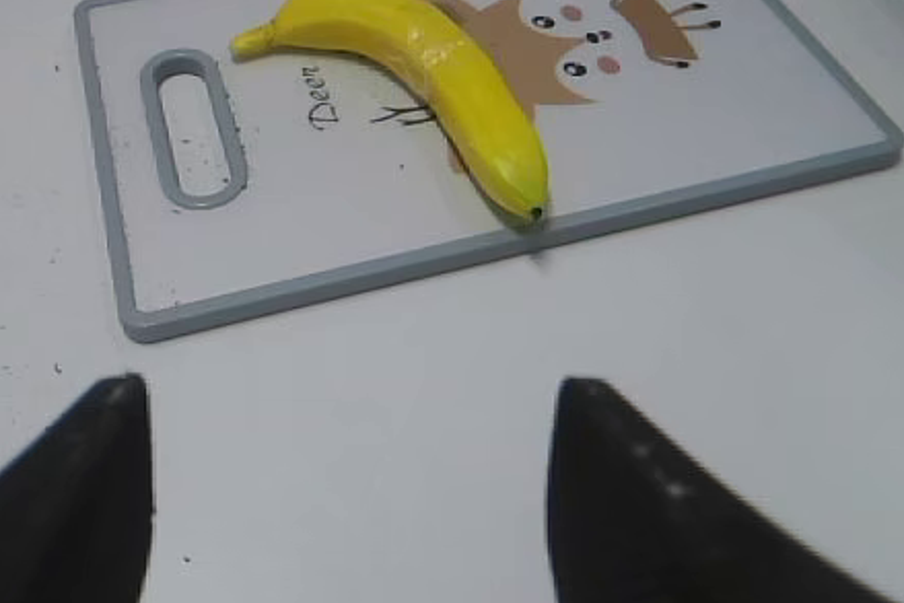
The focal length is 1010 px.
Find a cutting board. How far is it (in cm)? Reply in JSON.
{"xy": [287, 182], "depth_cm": 45.8}
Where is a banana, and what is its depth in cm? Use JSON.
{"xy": [381, 23], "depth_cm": 48.5}
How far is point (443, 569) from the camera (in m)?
0.34
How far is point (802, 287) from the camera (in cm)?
41.8
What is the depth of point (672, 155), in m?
0.46
